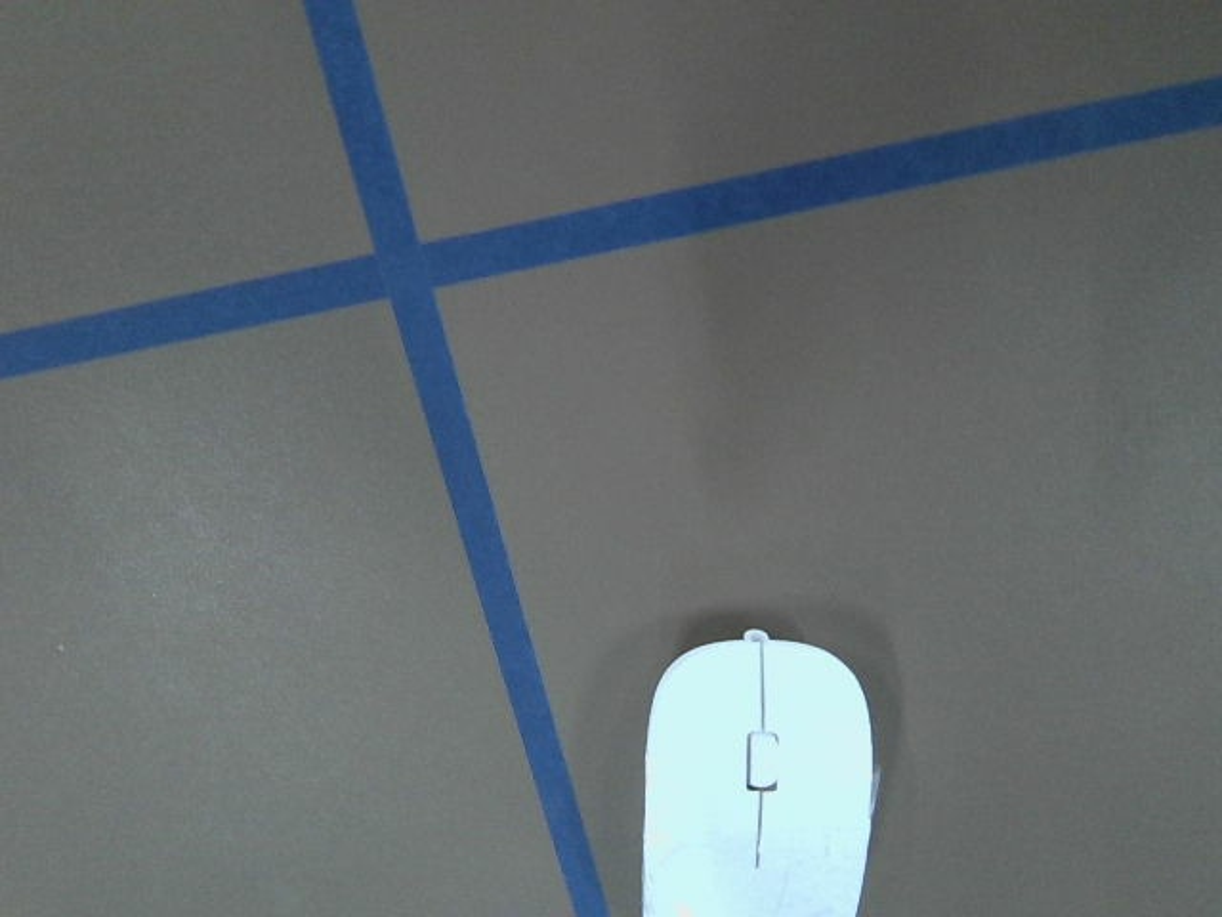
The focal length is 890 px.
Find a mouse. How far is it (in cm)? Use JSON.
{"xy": [760, 782], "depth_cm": 21.9}
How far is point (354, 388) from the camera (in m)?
0.20
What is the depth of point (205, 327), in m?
0.20
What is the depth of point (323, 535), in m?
0.22
